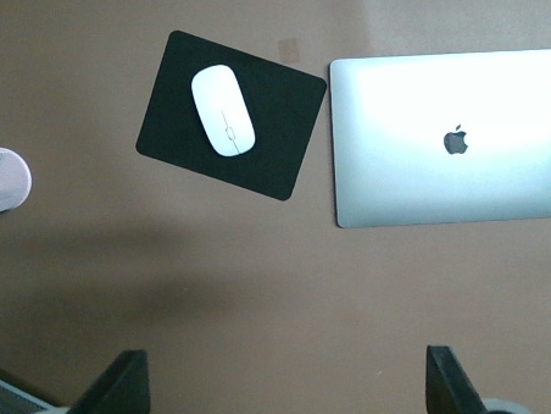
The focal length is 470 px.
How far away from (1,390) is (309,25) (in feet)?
1.987

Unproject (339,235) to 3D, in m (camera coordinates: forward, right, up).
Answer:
(0.611, 0.084, -0.036)

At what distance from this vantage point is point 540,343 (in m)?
0.608

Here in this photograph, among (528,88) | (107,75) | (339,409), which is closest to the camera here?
(528,88)

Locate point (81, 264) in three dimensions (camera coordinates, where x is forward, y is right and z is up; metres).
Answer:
(0.652, -0.254, -0.074)

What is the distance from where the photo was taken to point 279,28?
0.577 meters

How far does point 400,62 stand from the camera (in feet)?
1.844

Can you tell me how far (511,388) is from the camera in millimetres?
621

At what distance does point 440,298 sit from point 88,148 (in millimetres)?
497

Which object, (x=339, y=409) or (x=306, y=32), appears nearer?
(x=306, y=32)

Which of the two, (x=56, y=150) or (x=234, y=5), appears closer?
(x=234, y=5)

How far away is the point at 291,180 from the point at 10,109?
37.2 cm

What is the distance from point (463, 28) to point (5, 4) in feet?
1.882

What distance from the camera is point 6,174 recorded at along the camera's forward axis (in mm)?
613

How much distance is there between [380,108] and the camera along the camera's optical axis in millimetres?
573

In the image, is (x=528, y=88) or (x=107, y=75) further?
(x=107, y=75)

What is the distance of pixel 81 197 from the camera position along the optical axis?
2.091 feet

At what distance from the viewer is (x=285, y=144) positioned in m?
0.599

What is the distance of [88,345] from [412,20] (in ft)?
1.968

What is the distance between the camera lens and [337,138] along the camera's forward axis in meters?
0.586

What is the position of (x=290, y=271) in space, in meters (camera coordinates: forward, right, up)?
(0.626, 0.021, -0.084)

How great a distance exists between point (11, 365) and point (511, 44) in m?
0.781

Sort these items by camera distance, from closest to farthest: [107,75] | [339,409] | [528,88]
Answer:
[528,88]
[107,75]
[339,409]
